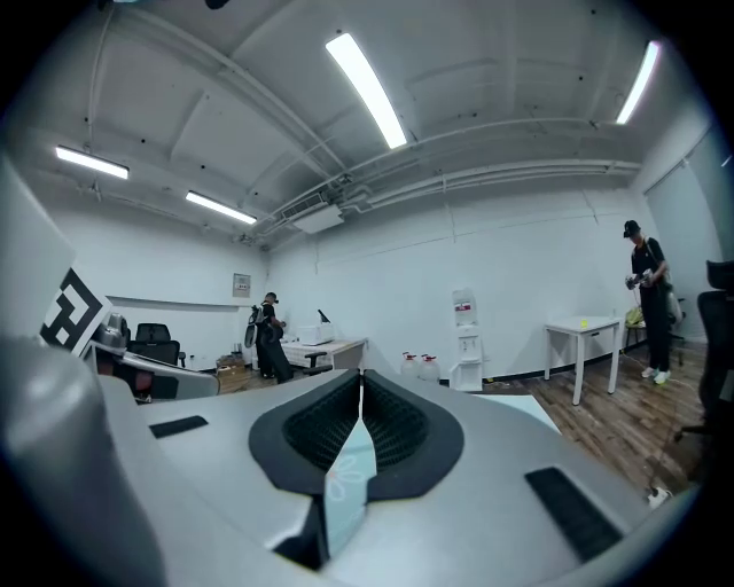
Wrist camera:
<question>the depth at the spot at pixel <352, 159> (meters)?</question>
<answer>Around 2.376 meters</answer>
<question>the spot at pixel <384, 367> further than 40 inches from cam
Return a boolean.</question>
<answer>True</answer>
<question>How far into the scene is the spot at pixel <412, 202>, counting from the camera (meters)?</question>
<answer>Around 2.682 meters</answer>
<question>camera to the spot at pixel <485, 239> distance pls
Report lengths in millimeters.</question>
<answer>Around 2111 millimeters</answer>
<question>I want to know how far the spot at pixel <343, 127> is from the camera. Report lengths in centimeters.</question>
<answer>Around 181.3 centimeters</answer>
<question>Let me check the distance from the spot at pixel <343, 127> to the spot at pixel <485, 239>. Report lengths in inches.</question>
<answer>Around 97.4 inches</answer>
